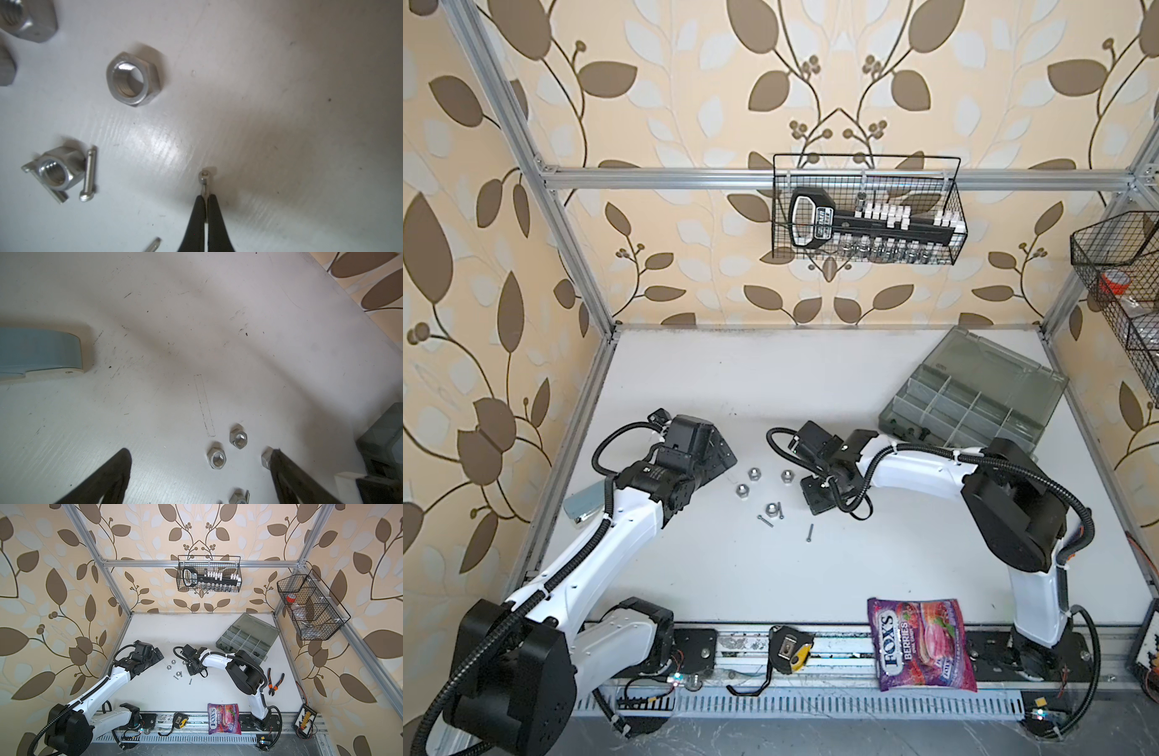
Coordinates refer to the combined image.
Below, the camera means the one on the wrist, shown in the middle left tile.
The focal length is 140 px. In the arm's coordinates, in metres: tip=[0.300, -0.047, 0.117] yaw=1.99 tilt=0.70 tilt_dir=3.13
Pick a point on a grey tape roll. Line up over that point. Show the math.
Grey tape roll: pixel (39, 350)
Going straight down, the gripper lands at: (173, 429)
Error right in the picture ~ -0.128 m
Error up in the picture ~ 0.079 m
Picture right, in the arm's axes = (cos(yaw), sin(yaw)) = (cos(1.99), sin(1.99)) = (-0.407, 0.913)
Picture up, in the arm's axes = (-sin(yaw), cos(yaw)) = (-0.913, -0.407)
Move = error right * picture right + error up * picture up = -0.128 * (-0.407, 0.913) + 0.079 * (-0.913, -0.407) = (-0.020, -0.149) m
Goal = tip + move = (0.300, -0.047) + (-0.020, -0.149) = (0.280, -0.196) m
Length of the move = sqrt((-0.020)**2 + (-0.149)**2) = 0.150 m
Lined up to begin with (within 0.02 m)? 0.150 >= 0.02, so no
